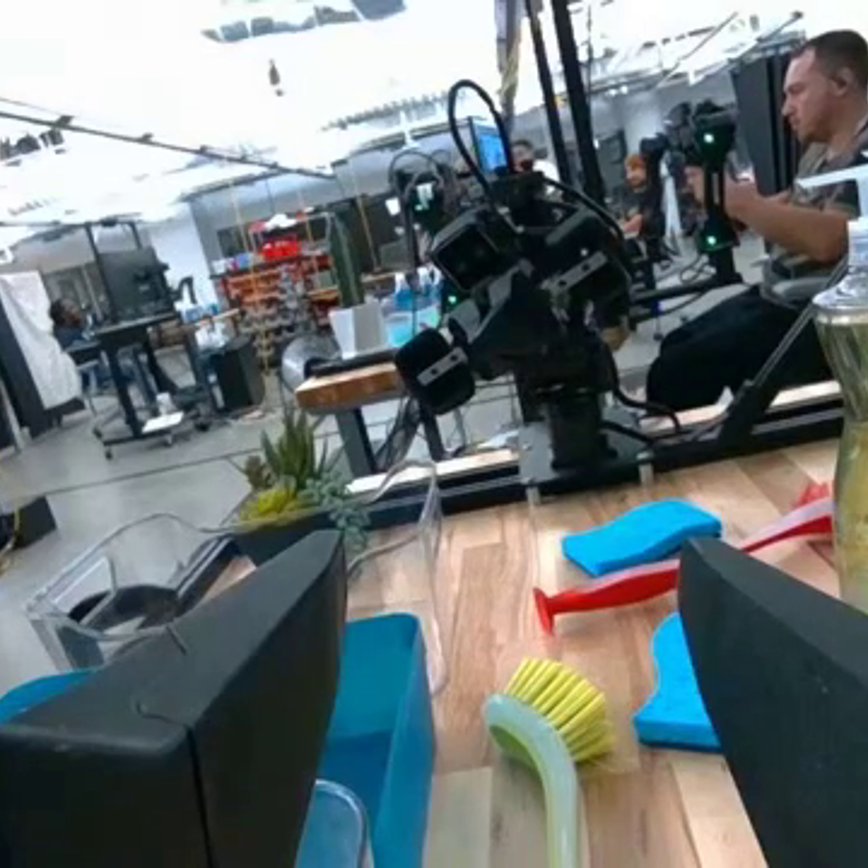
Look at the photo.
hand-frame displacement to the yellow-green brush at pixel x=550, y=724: 35 mm to the right, 203 mm down, 213 mm forward
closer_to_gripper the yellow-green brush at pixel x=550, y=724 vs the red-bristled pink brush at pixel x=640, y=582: The yellow-green brush
